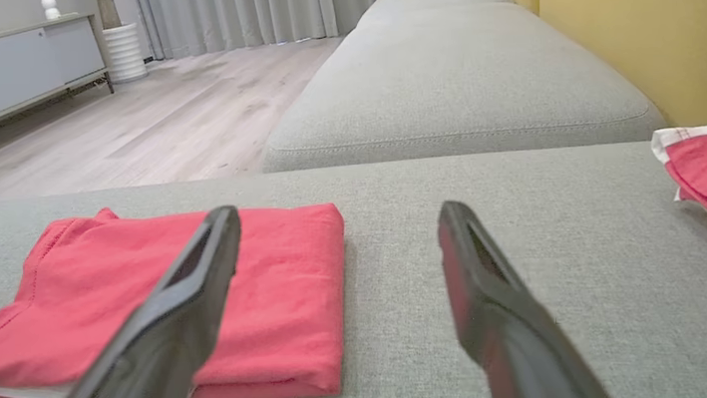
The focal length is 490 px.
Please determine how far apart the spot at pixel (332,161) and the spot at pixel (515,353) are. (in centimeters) 59.3 cm
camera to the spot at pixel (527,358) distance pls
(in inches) 2.9 in
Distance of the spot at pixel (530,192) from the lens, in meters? 0.375 m
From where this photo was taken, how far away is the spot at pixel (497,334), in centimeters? 8.0 cm
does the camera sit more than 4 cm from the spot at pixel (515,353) Yes
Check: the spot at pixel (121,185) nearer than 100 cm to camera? No
